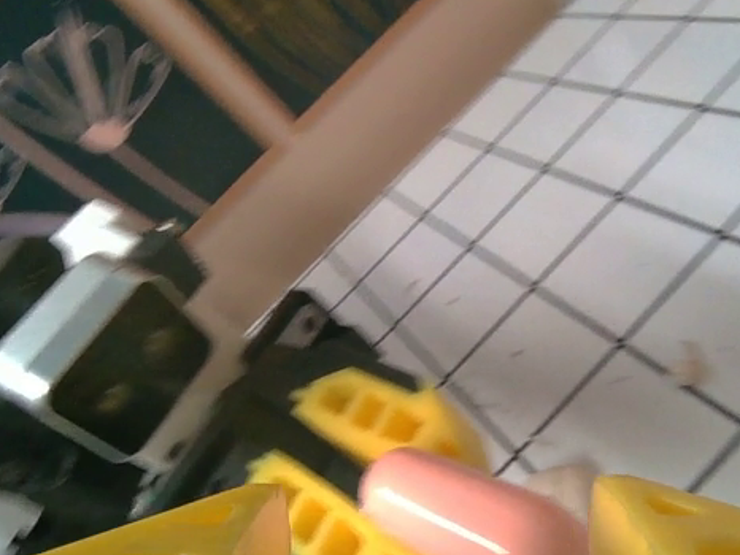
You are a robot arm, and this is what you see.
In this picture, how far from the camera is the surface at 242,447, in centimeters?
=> It's about 19 centimeters away.
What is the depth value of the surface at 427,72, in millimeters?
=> Depth: 795 millimeters.
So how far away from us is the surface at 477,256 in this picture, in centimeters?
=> 56 centimeters, roughly.
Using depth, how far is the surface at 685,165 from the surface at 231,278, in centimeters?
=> It's about 54 centimeters.
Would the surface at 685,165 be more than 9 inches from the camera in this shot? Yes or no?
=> Yes.
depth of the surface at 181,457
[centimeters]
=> I'd say 20 centimeters.
